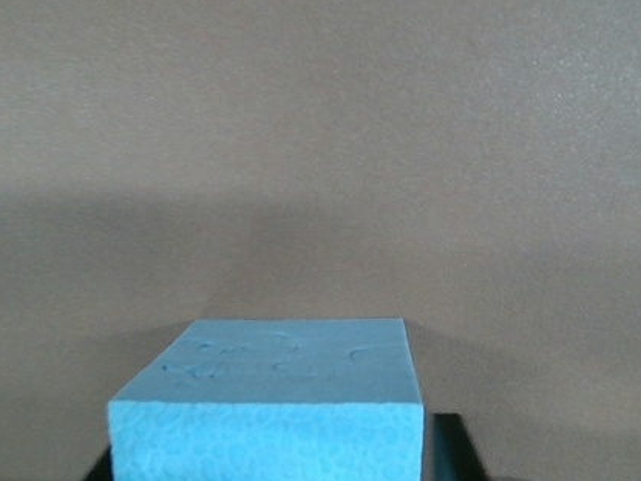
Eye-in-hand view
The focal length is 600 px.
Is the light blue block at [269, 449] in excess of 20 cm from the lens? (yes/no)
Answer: No
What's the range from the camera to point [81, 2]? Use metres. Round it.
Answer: Depth: 0.16 m.
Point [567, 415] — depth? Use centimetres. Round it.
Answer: I'd say 17 cm.
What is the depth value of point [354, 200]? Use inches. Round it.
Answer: Its depth is about 7 in.
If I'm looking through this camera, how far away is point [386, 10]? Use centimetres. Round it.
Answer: Maybe 16 cm.
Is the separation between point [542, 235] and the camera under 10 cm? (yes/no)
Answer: No
